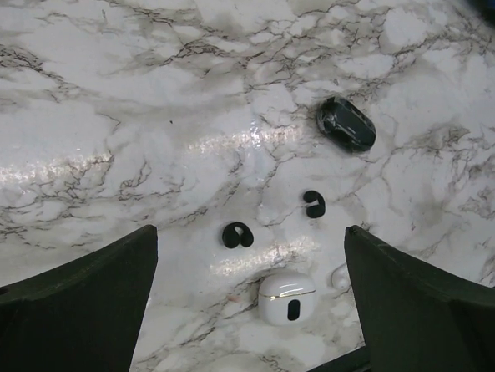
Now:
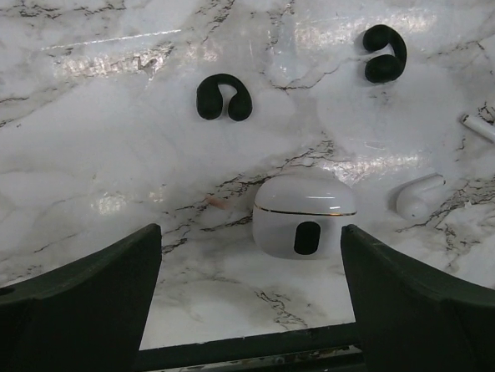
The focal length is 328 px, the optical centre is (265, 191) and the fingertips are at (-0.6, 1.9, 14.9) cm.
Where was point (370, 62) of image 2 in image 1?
[308, 208]
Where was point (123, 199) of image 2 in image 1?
[174, 306]
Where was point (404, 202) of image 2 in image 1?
[336, 280]
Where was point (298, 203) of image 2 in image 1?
[286, 289]
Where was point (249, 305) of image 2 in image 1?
[255, 368]
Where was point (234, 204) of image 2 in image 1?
[243, 298]
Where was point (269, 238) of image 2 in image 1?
[273, 314]
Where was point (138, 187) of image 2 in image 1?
[184, 297]
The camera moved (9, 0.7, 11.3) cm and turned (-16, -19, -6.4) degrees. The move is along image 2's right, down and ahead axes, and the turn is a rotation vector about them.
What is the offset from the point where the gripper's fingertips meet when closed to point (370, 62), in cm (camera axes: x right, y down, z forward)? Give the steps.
Match in image 1: (308, 208)
Lens distortion: small
Corrected for the turn = (308, 208) rotated by (16, 19, 6.4) degrees = (434, 123)
Parallax in x = 434 − 370 = 64 px
Pixels from centre = 434 − 265 = 169 px
Depth = (focal length × move right − pixels from centre × move ahead) / parallax = (328 × 9 − 169 × 11.3) / 64 = (2952 − 1909.7) / 64 = 1042.3 / 64 = 16.3 cm
Right of the camera = (x − centre x) × depth / focal length = (370 − 265) × 16.3 / 328 = 5.2 cm
Down from the camera = (y − centre y) × depth / focal length = (62 − 191) × 16.3 / 328 = -6.4 cm
From the fingertips = (right, down, depth) − fingertips = (5.2, -6.4, 16.3) − (-0.6, 1.9, 14.9) = (5.8, -8.3, 1.4) cm
If I closed now, would that point be between the fingertips? no
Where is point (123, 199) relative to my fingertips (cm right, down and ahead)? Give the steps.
Match in image 1: (174, 306)
Lens distortion: small
Corrected for the turn = (174, 306) rotated by (16, 19, 6.4) degrees = (281, 203)
Parallax in x = 281 − 123 = 158 px
Pixels from centre = 281 − 265 = 16 px
Depth = (focal length × move right − pixels from centre × move ahead) / parallax = (328 × 9 − 16 × 11.3) / 158 = (2952 − 180.8) / 158 = 2771.2 / 158 = 17.5 cm
Right of the camera = (x − centre x) × depth / focal length = (123 − 265) × 17.5 / 328 = -7.6 cm
Down from the camera = (y − centre y) × depth / focal length = (199 − 191) × 17.5 / 328 = 0.4 cm
From the fingertips = (right, down, depth) − fingertips = (-7.6, 0.4, 17.5) − (-0.6, 1.9, 14.9) = (-7.0, -1.5, 2.6) cm
If I closed now, would that point be between the fingertips? no
